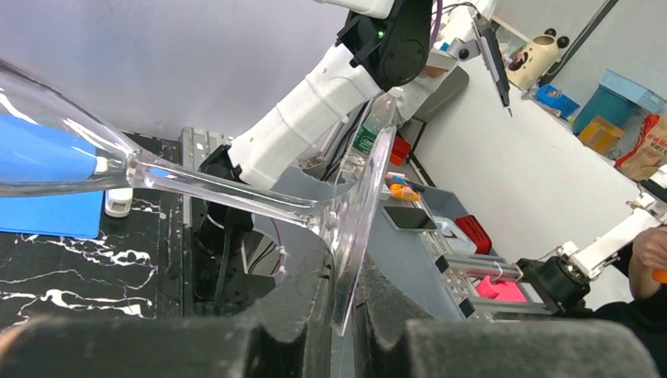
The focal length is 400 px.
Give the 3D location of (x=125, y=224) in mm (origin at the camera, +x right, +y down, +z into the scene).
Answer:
(-280, 48, 540)

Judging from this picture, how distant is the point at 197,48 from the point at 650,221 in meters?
0.90

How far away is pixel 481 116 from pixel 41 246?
112.05 inches

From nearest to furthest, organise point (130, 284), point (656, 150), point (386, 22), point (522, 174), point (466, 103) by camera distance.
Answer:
point (386, 22)
point (130, 284)
point (656, 150)
point (522, 174)
point (466, 103)

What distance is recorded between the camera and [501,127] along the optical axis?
2.70 metres

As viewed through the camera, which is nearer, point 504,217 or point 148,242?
point 148,242

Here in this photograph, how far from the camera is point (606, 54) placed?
2.45m

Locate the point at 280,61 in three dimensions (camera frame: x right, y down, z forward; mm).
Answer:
(-95, -229, 726)

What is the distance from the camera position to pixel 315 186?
839mm

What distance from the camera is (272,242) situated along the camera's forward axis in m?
0.64

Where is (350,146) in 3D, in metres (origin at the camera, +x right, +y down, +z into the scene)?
(0.036, -0.090, 0.848)

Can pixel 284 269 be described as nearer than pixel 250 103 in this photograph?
Yes

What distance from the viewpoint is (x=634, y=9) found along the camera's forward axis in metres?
2.37

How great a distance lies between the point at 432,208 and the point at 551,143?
0.83 m

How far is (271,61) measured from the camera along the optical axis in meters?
0.72

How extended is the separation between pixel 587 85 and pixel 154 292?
9.390ft

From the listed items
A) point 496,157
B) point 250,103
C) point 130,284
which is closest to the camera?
point 130,284

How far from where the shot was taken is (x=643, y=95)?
2.02 meters

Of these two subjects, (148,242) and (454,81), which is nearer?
(148,242)

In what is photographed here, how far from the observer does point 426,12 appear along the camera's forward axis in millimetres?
403

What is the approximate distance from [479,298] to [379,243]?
225mm

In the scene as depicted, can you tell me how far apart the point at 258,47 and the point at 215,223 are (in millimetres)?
340

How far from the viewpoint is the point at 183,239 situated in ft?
1.86
